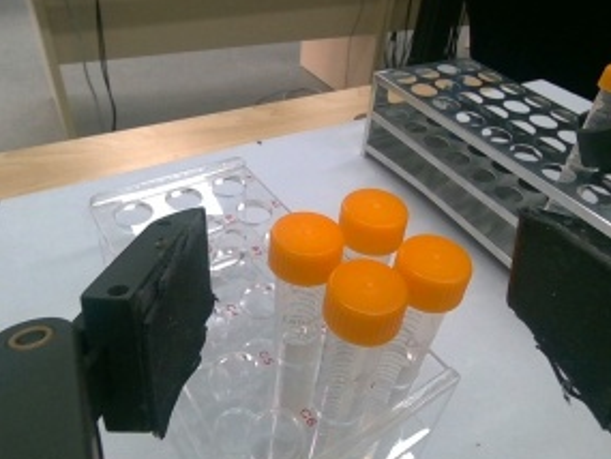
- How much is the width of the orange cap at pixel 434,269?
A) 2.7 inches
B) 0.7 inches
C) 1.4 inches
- B
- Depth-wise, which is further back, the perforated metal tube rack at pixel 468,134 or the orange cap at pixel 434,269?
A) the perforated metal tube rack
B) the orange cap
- A
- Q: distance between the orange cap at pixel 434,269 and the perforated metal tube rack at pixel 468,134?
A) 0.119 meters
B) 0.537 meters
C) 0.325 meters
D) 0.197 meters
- D
